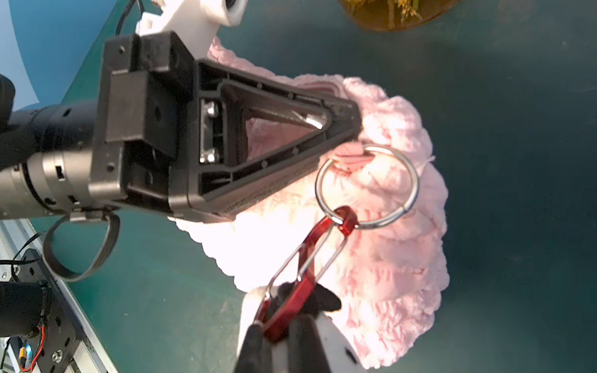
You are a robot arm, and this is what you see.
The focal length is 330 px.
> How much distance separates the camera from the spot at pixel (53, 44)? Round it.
59 centimeters.
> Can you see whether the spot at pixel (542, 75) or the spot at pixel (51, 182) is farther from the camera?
The spot at pixel (542, 75).
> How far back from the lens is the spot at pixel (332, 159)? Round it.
15 centimeters.
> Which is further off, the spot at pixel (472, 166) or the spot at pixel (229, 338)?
The spot at pixel (229, 338).
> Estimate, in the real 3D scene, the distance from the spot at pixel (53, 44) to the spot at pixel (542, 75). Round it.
76 centimeters.
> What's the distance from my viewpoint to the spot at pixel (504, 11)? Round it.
30 centimeters.
